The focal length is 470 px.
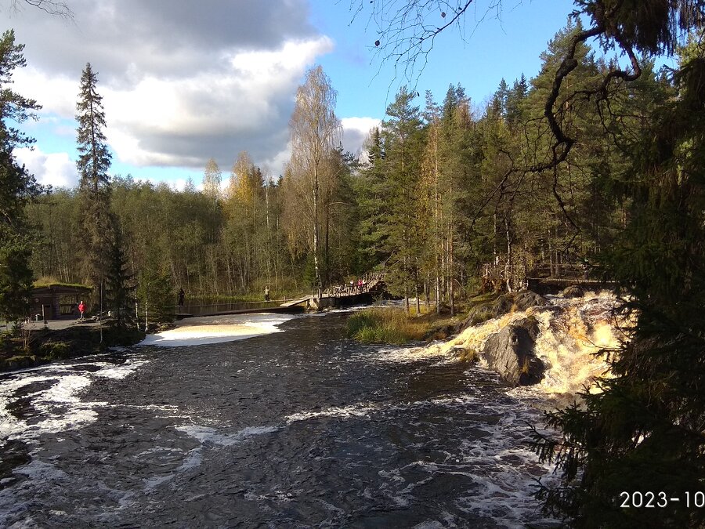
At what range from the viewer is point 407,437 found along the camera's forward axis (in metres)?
9.60

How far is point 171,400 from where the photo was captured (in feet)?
42.7

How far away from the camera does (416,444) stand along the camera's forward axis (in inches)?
363

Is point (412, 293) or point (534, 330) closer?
point (534, 330)

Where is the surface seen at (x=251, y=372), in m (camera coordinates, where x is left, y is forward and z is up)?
(3.44, 16.05, -3.68)

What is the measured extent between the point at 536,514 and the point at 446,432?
3397 millimetres

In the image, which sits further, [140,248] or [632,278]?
[140,248]

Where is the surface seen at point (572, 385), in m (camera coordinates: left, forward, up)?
(-5.49, 11.95, -3.02)

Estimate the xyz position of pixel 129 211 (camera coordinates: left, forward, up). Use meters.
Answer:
(23.08, 48.54, 5.52)

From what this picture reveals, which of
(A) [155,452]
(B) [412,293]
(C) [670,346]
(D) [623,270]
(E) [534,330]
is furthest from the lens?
(B) [412,293]

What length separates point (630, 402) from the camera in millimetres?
2870

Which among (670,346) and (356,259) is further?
(356,259)

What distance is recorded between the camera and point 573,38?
142 inches

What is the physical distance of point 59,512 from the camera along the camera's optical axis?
6939mm

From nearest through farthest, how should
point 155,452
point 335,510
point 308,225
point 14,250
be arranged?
1. point 335,510
2. point 155,452
3. point 14,250
4. point 308,225

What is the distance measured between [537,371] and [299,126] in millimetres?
32063

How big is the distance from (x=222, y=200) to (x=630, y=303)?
64276 millimetres

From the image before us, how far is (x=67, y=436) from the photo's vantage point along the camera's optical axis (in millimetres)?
10283

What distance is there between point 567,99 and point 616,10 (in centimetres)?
74

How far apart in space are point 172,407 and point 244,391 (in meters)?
2.08

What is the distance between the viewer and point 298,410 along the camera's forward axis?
38.3ft

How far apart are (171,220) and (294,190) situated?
16692mm

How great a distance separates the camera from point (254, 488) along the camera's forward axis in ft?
24.9
